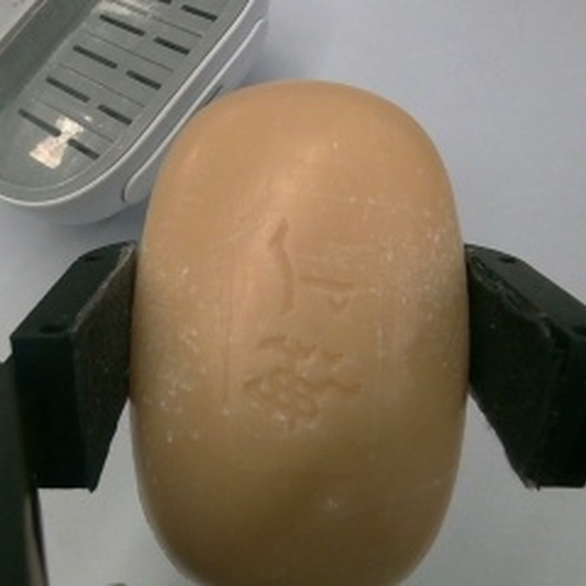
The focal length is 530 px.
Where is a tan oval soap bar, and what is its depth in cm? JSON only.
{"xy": [299, 318], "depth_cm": 8.0}
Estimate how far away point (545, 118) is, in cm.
21.2
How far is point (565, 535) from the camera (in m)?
0.181
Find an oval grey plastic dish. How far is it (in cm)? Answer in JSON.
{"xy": [62, 84], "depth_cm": 20.0}
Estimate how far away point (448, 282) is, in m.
0.089
